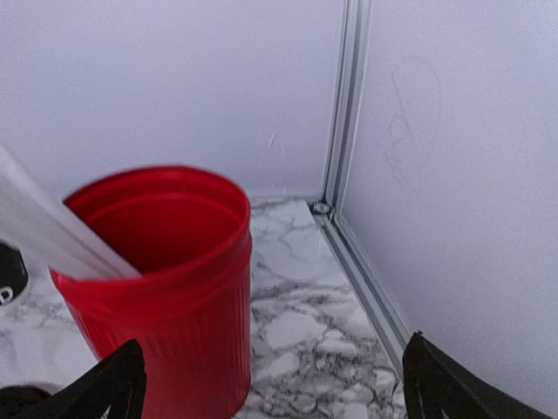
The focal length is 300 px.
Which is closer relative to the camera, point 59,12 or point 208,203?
point 208,203

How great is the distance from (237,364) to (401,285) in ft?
0.838

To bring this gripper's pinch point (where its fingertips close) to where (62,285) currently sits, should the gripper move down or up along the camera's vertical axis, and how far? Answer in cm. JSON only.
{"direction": "up", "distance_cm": 2.1}

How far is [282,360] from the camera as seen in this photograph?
0.750ft

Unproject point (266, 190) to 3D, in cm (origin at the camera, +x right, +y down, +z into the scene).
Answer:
(-1.0, -2.8, 52.2)

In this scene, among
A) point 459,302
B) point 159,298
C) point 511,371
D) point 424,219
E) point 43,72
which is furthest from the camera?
point 43,72

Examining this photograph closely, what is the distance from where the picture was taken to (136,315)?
0.100 metres

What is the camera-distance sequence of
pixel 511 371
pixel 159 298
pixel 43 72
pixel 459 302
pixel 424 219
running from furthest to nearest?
pixel 43 72, pixel 424 219, pixel 459 302, pixel 511 371, pixel 159 298

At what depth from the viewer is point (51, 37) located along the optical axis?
331 mm

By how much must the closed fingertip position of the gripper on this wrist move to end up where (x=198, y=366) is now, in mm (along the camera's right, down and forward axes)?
(-37, 26, 36)

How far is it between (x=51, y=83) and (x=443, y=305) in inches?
24.25

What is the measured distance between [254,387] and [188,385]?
0.091 metres

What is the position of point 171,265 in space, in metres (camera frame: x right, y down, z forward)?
(-0.073, 0.042, 0.206)

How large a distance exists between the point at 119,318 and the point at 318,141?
44.6 cm

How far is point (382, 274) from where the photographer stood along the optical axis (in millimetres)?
389

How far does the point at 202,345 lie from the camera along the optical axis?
0.407 ft

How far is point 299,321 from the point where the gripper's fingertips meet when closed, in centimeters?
18.5

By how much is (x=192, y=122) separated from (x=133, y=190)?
0.980 ft

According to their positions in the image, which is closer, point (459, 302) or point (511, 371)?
point (511, 371)

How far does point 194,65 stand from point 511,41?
1.304 ft

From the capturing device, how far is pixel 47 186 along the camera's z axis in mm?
440

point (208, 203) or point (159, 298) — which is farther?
point (208, 203)

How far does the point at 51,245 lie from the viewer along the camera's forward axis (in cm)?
8.0

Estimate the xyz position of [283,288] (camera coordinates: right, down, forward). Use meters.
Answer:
(0.012, 0.085, 0.307)

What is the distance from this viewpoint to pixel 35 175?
1.399 ft

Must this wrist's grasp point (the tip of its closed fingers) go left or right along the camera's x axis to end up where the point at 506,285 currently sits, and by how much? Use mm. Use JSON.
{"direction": "right", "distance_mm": 186}

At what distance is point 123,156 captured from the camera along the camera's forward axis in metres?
0.447
